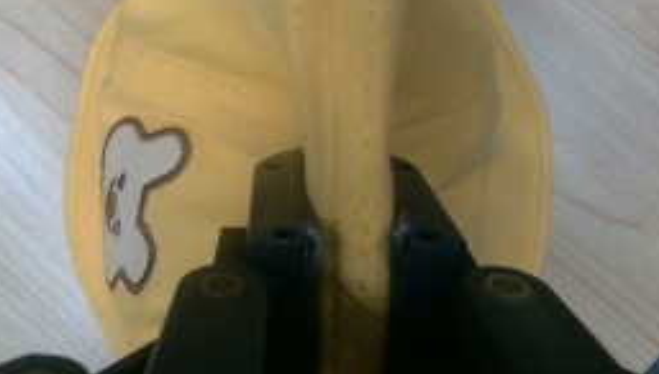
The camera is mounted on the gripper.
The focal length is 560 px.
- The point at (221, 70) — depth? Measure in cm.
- It's 12.1 cm away.
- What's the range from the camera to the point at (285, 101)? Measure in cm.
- It's 11.3 cm away.
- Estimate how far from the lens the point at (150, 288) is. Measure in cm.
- Close to 13.0 cm.
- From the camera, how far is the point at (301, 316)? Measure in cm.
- Roughly 8.0 cm from the viewpoint.
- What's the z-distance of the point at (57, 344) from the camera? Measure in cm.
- About 20.4 cm.
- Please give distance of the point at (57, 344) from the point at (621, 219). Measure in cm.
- approx 22.1 cm
